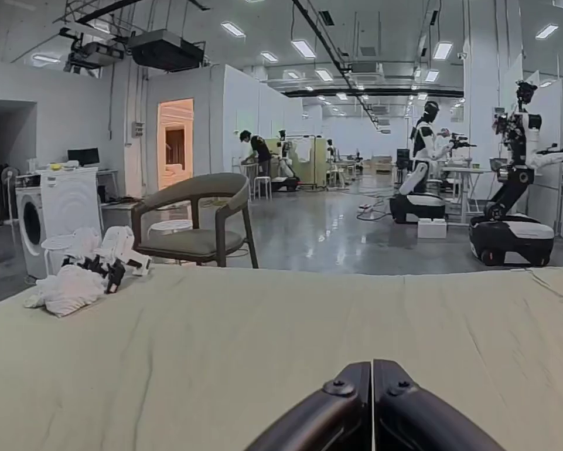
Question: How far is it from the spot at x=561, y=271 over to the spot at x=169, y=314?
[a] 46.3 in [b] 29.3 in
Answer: a

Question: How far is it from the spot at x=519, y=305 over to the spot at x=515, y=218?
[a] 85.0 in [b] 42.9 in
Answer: a

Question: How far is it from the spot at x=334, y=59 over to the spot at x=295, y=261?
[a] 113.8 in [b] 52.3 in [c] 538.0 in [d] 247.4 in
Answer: d

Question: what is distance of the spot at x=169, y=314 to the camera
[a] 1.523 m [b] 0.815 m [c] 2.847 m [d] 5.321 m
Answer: b

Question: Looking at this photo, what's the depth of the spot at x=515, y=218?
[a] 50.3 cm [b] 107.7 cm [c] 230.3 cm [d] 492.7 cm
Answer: c

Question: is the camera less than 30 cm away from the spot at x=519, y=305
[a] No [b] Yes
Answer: a

